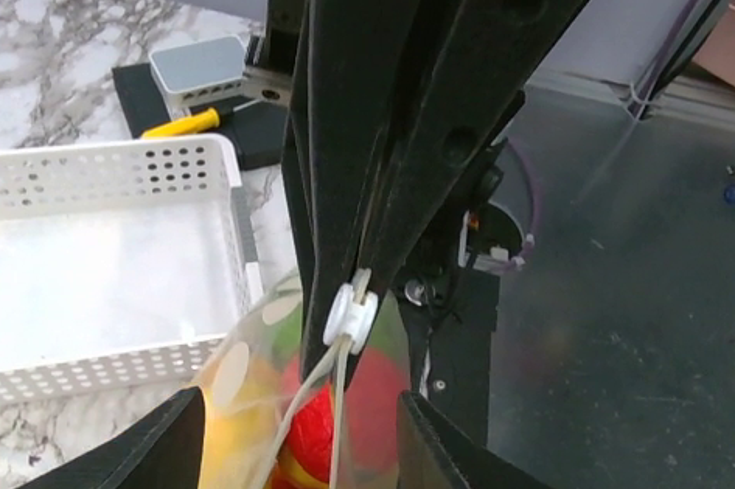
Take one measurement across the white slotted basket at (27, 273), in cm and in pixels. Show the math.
Real span ≈ 21.5 cm
Edges: (37, 149), (57, 396)
Span in pixels = √((57 - 37)² + (396 - 149)²) = 248 px
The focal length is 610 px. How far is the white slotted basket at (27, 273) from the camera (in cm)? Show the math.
Depth = focal length · real span / span in pixels = 610 · 21.5 / 248 = 52.9 cm
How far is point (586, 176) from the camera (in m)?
0.707
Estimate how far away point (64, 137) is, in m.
0.639
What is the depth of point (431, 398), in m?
0.549
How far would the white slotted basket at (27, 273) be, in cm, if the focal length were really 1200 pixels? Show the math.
Depth = focal length · real span / span in pixels = 1200 · 21.5 / 248 = 104.0 cm
